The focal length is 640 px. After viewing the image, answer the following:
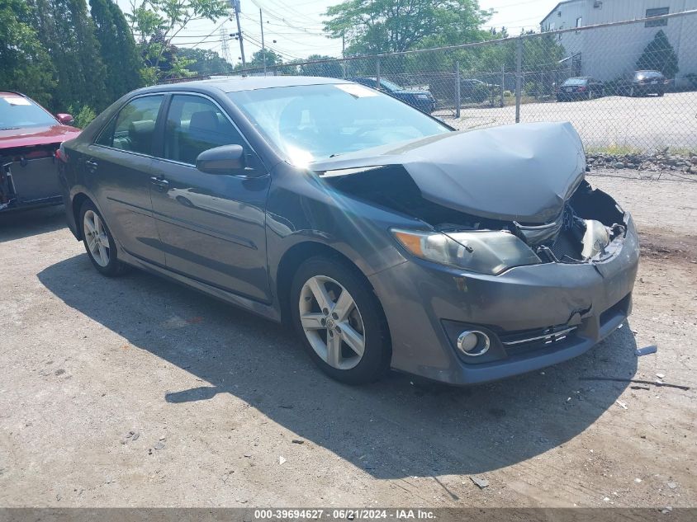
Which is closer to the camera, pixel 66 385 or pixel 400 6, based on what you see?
pixel 66 385

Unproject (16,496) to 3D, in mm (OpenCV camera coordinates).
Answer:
(-1460, 1037, 2804)

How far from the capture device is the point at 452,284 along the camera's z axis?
9.69 feet

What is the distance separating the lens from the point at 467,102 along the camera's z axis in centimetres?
1540

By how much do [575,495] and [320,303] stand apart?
5.26ft

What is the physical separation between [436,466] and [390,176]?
56.4 inches

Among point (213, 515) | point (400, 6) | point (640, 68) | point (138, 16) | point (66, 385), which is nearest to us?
point (213, 515)

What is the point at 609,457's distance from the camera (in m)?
2.82

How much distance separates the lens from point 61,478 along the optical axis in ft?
9.54

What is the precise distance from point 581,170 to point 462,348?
5.15ft

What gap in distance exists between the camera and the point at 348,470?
9.34ft

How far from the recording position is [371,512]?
2568 millimetres

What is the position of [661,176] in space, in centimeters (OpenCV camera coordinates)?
(406, -110, 827)

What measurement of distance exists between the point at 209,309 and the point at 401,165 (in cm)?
229

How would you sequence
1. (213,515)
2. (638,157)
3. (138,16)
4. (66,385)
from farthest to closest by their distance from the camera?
(138,16) > (638,157) > (66,385) > (213,515)

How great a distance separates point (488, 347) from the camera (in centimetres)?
305

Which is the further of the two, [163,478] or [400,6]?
[400,6]

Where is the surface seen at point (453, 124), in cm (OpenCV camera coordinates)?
(236, -307, 1428)

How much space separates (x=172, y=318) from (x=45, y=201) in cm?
395

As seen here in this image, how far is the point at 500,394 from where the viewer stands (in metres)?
3.40

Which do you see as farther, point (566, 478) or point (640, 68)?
point (640, 68)

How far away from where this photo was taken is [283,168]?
3729mm

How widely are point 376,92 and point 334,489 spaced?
324cm
